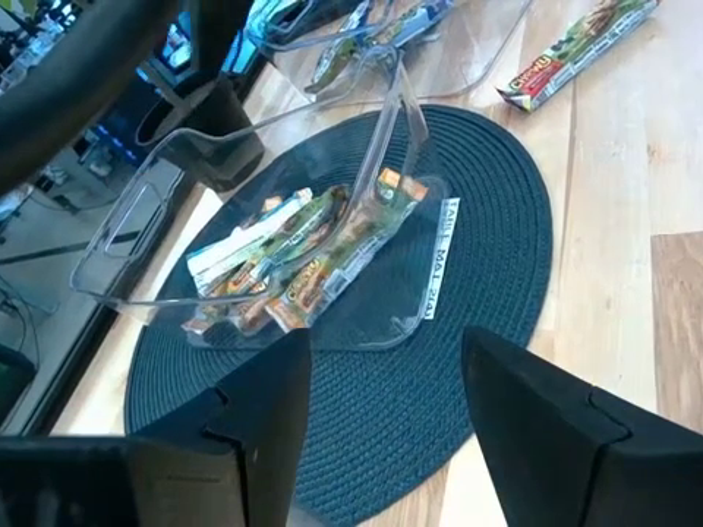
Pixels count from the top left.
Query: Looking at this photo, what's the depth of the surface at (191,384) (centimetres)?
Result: 37 centimetres
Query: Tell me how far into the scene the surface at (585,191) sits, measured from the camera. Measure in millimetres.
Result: 286 millimetres
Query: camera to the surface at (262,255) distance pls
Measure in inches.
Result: 15 inches
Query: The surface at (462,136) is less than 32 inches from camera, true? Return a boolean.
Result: true
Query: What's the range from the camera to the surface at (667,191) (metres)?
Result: 0.26 metres
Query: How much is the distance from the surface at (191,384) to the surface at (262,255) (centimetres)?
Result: 12 centimetres
